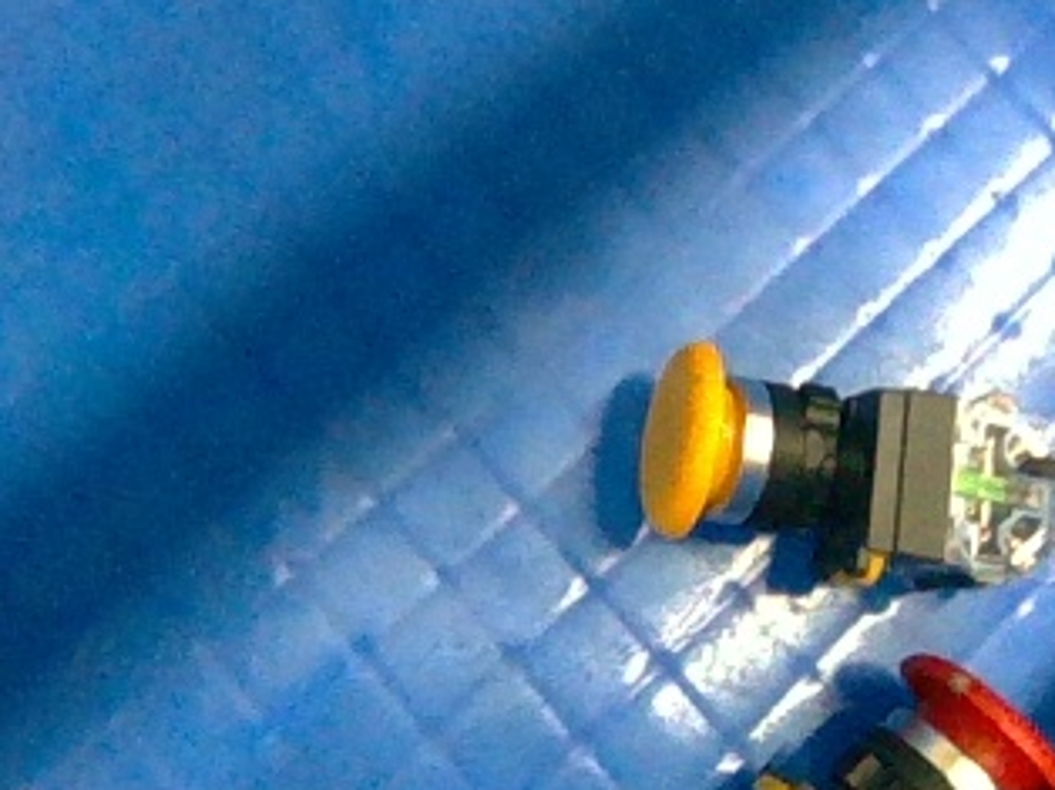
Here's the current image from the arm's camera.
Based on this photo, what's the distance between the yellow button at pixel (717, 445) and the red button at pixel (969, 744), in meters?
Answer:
The red button at pixel (969, 744) lies at a distance from the yellow button at pixel (717, 445) of about 0.068 m.
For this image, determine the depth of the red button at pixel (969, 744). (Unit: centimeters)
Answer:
From where the picture was taken, the red button at pixel (969, 744) is about 23.9 cm away.
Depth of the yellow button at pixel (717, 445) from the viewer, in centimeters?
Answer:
From the viewpoint of this photo, the yellow button at pixel (717, 445) is 24.8 cm away.
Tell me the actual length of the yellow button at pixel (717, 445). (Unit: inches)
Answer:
The overall length of the yellow button at pixel (717, 445) works out to 1.4 in.
